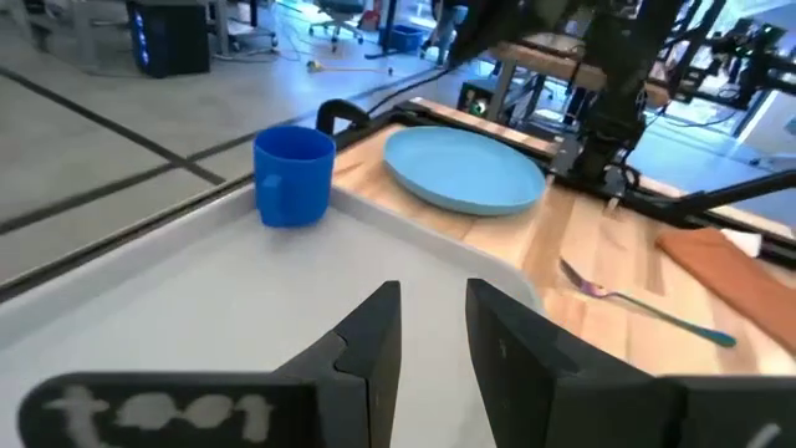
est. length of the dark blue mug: 117 mm
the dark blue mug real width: 80 mm
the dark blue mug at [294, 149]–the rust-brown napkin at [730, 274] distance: 617 mm
